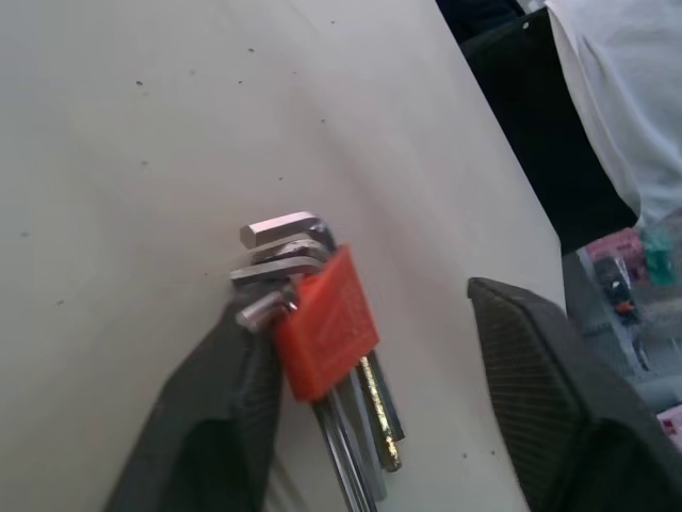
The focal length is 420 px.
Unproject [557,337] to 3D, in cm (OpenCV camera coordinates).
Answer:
(3.5, 1.2, 6.8)

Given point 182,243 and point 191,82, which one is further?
point 191,82

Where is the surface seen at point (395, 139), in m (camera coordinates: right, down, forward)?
(0.027, -0.059, 0.205)

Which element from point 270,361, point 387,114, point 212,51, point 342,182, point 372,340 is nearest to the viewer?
point 270,361

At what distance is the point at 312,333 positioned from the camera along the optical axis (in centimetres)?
8.2

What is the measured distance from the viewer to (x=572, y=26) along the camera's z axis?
0.60 m

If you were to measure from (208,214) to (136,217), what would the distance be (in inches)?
0.62

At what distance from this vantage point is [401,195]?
0.19 m

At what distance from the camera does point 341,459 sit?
9.0 cm

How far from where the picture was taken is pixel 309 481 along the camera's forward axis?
0.09m

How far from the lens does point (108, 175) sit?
0.08m

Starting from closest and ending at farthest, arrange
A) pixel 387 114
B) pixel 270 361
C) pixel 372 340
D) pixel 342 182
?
1. pixel 270 361
2. pixel 372 340
3. pixel 342 182
4. pixel 387 114

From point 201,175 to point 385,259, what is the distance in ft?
0.24

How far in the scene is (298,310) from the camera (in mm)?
83

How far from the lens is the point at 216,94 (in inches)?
4.61

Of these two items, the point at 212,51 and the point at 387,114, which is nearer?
the point at 212,51

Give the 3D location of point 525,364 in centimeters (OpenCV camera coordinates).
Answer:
(3.2, 1.8, 7.1)

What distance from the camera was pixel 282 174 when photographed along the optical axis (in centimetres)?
12.4

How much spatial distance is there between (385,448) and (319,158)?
0.305ft

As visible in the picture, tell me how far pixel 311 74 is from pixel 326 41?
0.107 ft

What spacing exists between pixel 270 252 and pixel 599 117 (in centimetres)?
68.7

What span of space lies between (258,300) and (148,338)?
0.068ft
